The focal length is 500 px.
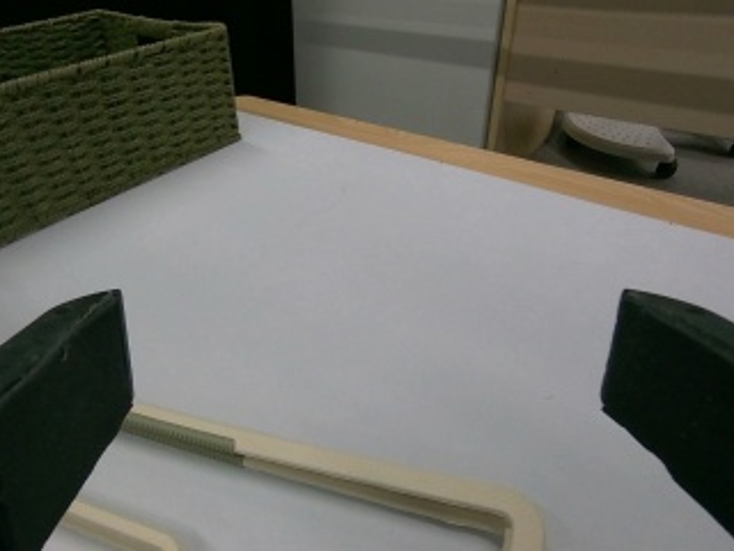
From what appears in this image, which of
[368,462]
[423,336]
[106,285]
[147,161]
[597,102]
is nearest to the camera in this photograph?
[368,462]

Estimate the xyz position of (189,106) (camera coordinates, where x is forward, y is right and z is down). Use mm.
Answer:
(486, -179, -170)

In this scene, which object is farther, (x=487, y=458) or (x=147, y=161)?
(x=147, y=161)

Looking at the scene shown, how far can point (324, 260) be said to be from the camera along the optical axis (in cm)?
37.1

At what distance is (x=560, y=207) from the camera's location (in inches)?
16.75

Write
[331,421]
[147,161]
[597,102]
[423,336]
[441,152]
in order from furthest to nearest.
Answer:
[597,102] → [441,152] → [147,161] → [423,336] → [331,421]

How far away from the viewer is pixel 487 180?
0.468m

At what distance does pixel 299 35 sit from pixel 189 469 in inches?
67.10

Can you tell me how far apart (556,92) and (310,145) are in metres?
1.108

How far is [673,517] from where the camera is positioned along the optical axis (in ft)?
0.724

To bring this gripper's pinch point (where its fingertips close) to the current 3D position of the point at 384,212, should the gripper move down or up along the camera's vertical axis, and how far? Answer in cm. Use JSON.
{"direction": "up", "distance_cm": 6.0}

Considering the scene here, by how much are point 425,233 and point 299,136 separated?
0.785 ft

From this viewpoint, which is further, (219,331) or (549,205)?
(549,205)

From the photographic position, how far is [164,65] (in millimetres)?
450

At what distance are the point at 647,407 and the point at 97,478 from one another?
238mm

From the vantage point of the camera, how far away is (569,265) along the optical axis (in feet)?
1.192

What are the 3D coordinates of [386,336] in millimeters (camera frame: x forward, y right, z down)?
(308, 11, 37)

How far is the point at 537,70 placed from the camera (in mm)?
1411

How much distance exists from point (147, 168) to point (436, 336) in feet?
1.103

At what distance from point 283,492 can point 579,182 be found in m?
0.406

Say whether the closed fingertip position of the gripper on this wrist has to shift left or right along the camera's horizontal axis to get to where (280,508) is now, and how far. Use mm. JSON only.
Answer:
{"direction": "left", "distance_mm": 37}

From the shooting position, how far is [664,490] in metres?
0.231

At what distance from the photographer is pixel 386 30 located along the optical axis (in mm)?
1522

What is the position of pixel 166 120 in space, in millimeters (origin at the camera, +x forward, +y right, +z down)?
(470, -196, -152)

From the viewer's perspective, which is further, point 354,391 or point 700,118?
point 700,118

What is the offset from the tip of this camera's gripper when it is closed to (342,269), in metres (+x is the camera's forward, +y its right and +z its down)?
(0.250, -0.016, -0.011)

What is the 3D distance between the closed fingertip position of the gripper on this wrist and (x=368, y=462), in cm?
14.9
